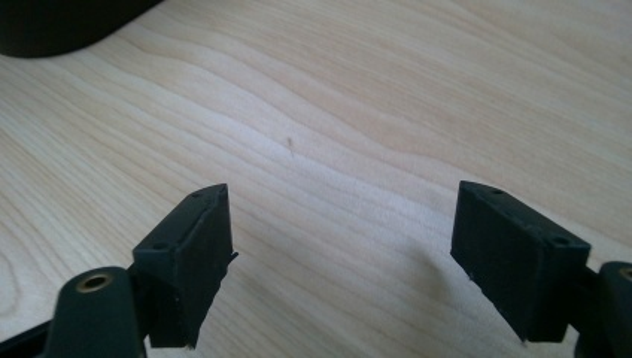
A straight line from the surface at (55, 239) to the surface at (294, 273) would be 3.5 inches long.
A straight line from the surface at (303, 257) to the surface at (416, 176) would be 2.2 inches long.
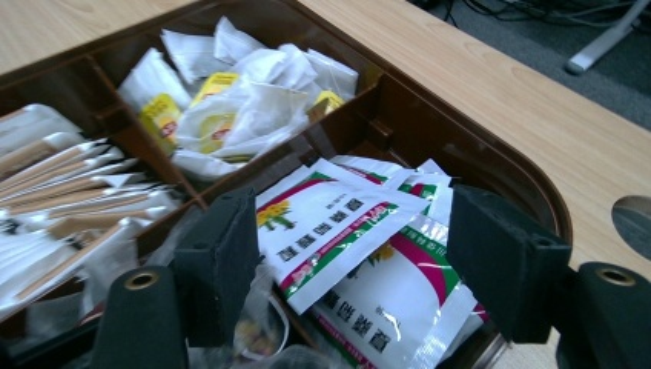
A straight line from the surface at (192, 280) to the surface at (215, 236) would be 0.4 inches long.
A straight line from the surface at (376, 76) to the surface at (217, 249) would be 6.4 inches long.
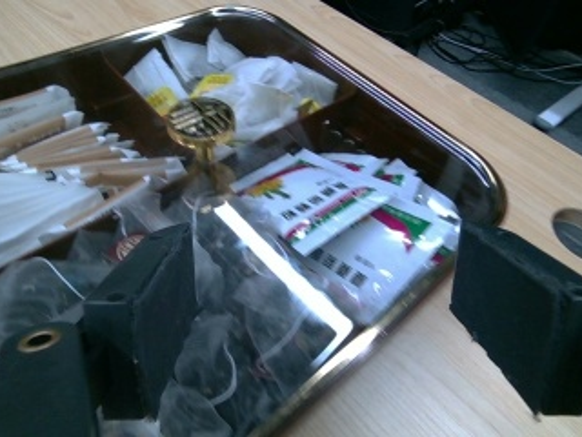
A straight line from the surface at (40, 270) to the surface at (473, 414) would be 8.6 inches long.
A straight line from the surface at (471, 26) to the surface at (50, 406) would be 84.8 inches long.
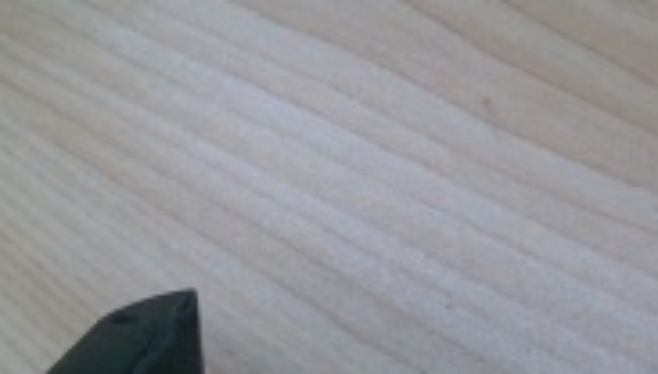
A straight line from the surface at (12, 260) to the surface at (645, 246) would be 3.9 inches long.
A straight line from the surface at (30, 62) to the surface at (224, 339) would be 2.7 inches long.
